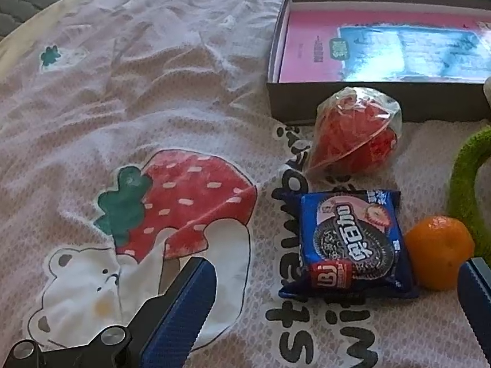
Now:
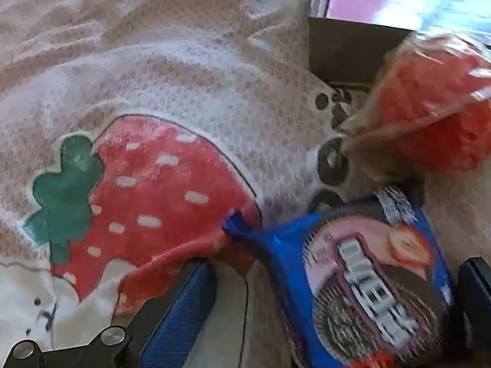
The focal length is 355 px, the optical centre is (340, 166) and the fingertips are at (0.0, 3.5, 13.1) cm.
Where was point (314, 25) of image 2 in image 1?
[271, 89]
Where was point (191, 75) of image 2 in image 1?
[198, 126]
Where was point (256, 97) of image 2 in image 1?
[241, 135]
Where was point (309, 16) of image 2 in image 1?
[267, 83]
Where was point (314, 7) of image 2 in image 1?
[270, 77]
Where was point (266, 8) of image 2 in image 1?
[238, 83]
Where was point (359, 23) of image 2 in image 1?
[302, 83]
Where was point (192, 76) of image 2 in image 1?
[200, 127]
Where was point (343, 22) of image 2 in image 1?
[290, 83]
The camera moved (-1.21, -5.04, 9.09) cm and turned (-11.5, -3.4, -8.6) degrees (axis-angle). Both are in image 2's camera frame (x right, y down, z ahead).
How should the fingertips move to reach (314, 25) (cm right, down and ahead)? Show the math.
Same point in image 1: (271, 89)
Lens distortion: too large to triangulate
Depth by eye: about 14.2 cm
Right of the camera: about -1.1 cm
Down from the camera: about -6.0 cm
Offset = (right, down, depth) - fingertips = (-1.1, -6.0, 14.2) - (0.0, 3.5, 13.1) = (-1.1, -9.5, 1.1) cm
Between the fingers? no
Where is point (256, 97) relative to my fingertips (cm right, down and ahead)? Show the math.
Same point in image 1: (241, 135)
Lens distortion: small
Corrected for the turn = (241, 135) rotated by (11.5, 3.4, 8.6) degrees = (271, 49)
Disparity in y = 49 - 97 = -48 px
Pixels from centre = 49 - 166 = -117 px
Depth = (focal length * move down - pixels from centre * move ahead) / disparity = (355 * (-5.04) - (-117) * 9.09) / (-48) = (-1789.2 - (-1063.53)) / (-48) = -725.67 / (-48) = 15.1 cm
Right of the camera: about -3.7 cm
Down from the camera: about -3.1 cm
Offset = (right, down, depth) - fingertips = (-3.7, -3.1, 15.1) - (0.0, 3.5, 13.1) = (-3.7, -6.6, 2.0) cm
Between the fingers? no
